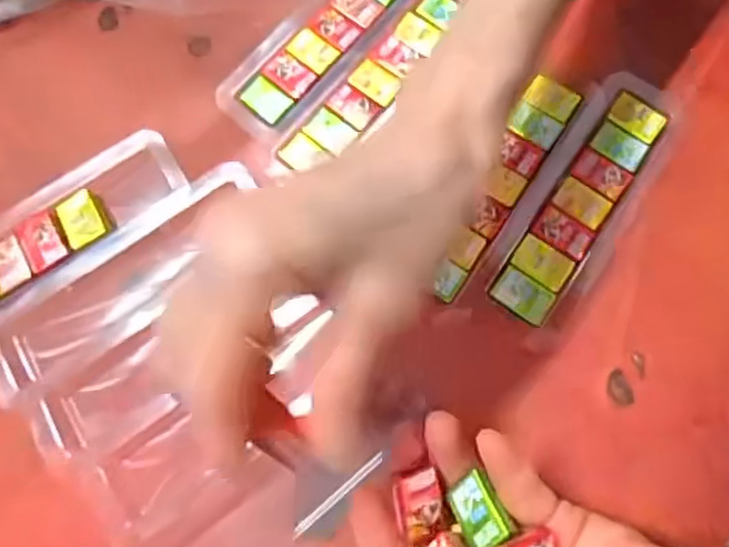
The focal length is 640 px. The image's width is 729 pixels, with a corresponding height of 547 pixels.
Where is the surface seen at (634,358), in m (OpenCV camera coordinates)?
(0.120, 0.037, 0.275)

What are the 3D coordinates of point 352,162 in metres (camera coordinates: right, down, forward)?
(-0.002, -0.034, 0.191)

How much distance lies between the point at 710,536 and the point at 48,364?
295 millimetres

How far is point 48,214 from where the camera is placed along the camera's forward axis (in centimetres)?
34.2

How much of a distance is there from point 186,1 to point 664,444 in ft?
0.96

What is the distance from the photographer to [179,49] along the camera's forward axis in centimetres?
35.2

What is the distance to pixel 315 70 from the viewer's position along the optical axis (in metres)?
0.33

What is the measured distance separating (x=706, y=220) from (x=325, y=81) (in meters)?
0.20

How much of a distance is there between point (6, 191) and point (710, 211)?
34.3 centimetres

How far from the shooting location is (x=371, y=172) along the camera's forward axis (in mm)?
187

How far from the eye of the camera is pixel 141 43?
35.7cm

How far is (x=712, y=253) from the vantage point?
27.1 centimetres

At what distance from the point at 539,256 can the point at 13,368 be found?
9.33 inches

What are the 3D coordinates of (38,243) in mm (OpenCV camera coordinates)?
(-147, -19, 338)

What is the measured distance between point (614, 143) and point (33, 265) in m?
0.28

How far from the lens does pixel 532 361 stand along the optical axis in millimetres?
282

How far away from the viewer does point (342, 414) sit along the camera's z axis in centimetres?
21.1

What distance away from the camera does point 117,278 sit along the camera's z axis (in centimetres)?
33.1
